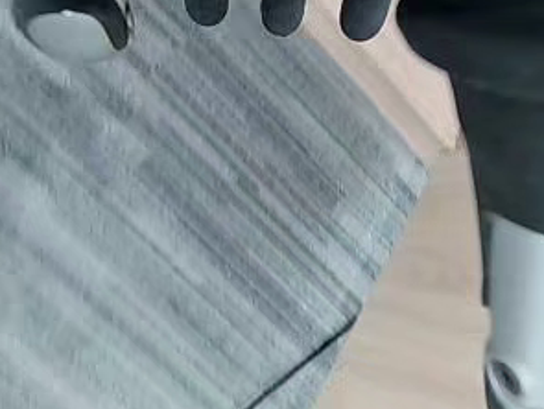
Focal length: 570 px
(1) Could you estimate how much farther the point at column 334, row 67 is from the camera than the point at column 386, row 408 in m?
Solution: 0.170 meters.
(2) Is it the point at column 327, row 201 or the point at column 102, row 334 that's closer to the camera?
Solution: The point at column 102, row 334.
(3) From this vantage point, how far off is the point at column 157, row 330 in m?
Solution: 0.644 meters.
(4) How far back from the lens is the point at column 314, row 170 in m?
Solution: 0.735 meters.
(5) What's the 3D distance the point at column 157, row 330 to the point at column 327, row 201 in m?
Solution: 0.260 meters.
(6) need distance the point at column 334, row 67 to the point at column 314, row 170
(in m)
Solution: 0.142 meters.
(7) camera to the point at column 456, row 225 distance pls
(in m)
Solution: 0.659 meters.
